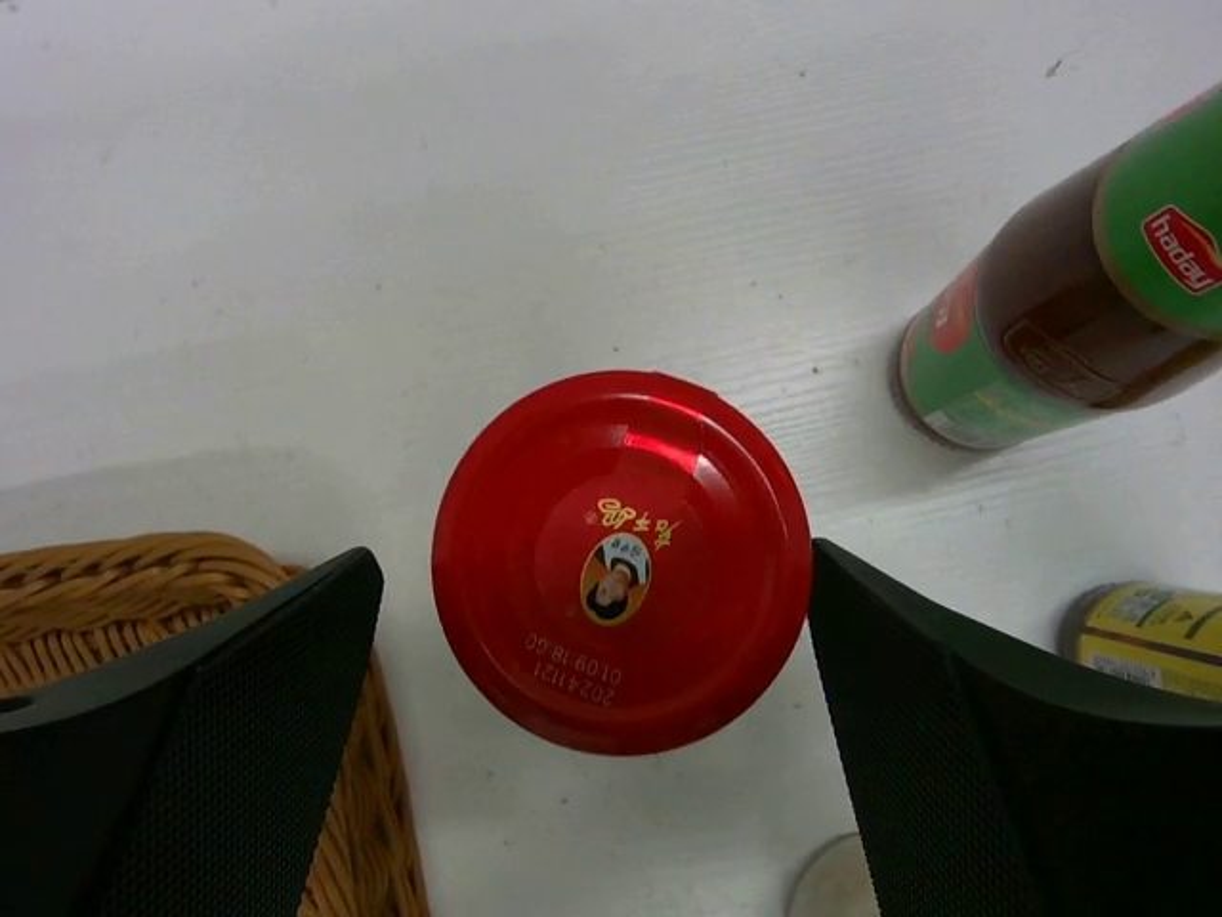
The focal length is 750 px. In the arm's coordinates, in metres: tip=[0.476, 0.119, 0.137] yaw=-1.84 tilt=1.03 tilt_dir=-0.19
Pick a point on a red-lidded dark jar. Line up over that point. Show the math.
Red-lidded dark jar: at (621, 560)
Spot straight below the gripper: (589, 562)
Error right in the picture ≈ 0.008 m
Error up in the picture ≈ 0.000 m
Picture right, in the arm's axes = (cos(yaw), sin(yaw)) = (cos(-1.84), sin(-1.84)) = (-0.266, -0.964)
Picture up, in the arm's axes = (-sin(yaw), cos(yaw)) = (0.964, -0.266)
Move = error right × picture right + error up × picture up = 0.008 × (-0.266, -0.964) + 0.000 × (0.964, -0.266) = (-0.002, -0.008) m
Target = tip + move = (0.476, 0.119) + (-0.002, -0.008) = (0.474, 0.111) m
Distance to move = √((-0.002)² + (-0.008)²) = 0.008 m
Lined up before moving (within 0.02 m)? 0.008 < 0.02, so yes
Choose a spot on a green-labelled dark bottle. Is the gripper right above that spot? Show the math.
Green-labelled dark bottle: at (1060, 306)
Spot straight below the gripper: (589, 562)
Error right in the picture ≈ 0.093 m
Error up in the picture ≈ 0.049 m
Picture right, in the arm's axes = (cos(yaw), sin(yaw)) = (cos(-1.84), sin(-1.84)) = (-0.266, -0.964)
Picture up, in the arm's axes = (-sin(yaw), cos(yaw)) = (0.964, -0.266)
Move = error right × picture right + error up × picture up = 0.093 × (-0.266, -0.964) + 0.049 × (0.964, -0.266) = (0.022, -0.103) m
Target = tip + move = (0.476, 0.119) + (0.022, -0.103) = (0.498, 0.016) m
Distance to move = √(0.022² + (-0.103)²) = 0.105 m
Lined up (within 0.02 m)? 0.105 ≥ 0.02, so no
